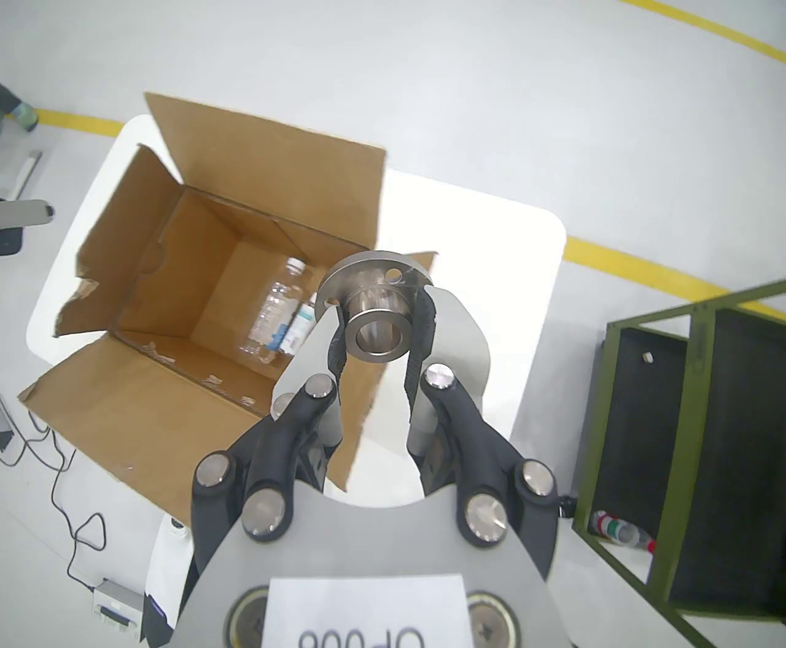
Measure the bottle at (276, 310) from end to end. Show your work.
True size ≈ 19.1 cm
Edge pixels: (252, 361), (301, 261)
Size in pixels = sqrt((301 - 252)^2 + (361 - 261)^2) = 111 px
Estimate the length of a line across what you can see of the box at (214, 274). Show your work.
True size ≈ 38.1 cm
Edge pixels: (126, 483), (280, 123)
Size in pixels = sqrt((280 - 126)^2 + (483 - 123)^2) = 392 px
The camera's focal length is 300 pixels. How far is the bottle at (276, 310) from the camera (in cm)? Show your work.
Distance = focal length * true size / size in pixels = 300 * 19.1 / 111 = 51.6 cm
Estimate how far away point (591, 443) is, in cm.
87.7
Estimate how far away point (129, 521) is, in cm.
106.2
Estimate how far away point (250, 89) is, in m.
1.339
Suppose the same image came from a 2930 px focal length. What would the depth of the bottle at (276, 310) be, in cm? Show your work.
Distance = focal length * true size / size in pixels = 2930 * 19.1 / 111 = 504.2 cm
